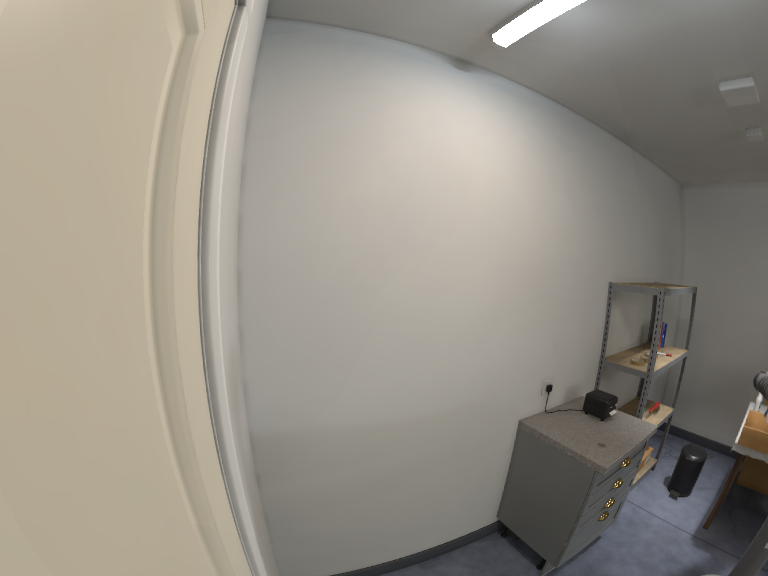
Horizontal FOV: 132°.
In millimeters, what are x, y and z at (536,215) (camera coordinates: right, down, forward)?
(732, -348, 1457)

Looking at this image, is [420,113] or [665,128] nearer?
[420,113]

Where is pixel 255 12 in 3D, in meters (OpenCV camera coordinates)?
(-0.269, -0.578, 0.491)

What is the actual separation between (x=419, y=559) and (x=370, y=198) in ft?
6.173

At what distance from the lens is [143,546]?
0.081 meters

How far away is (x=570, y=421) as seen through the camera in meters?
1.481

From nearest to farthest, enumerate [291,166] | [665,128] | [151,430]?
[151,430]
[291,166]
[665,128]

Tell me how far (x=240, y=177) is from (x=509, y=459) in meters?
1.847

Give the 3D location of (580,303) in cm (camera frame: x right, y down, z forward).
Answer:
(111.7, 8.8, 166.4)

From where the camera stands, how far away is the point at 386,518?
131.8 centimetres

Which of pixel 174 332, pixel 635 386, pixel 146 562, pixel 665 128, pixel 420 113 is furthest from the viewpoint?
pixel 635 386

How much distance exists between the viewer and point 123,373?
0.353ft

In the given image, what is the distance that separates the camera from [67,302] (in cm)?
6.7

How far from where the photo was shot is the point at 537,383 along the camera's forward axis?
1.584m

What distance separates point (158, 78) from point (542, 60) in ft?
5.104

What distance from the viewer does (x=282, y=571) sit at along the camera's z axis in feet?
3.743

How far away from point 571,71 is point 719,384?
315.8 centimetres

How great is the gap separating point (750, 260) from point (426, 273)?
3.197 m

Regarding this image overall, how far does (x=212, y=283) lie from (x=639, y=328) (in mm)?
2803

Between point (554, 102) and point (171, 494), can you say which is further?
point (554, 102)

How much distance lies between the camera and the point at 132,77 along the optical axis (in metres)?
0.091

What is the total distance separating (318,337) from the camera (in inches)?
44.04

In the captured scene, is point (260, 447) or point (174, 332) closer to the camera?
point (174, 332)
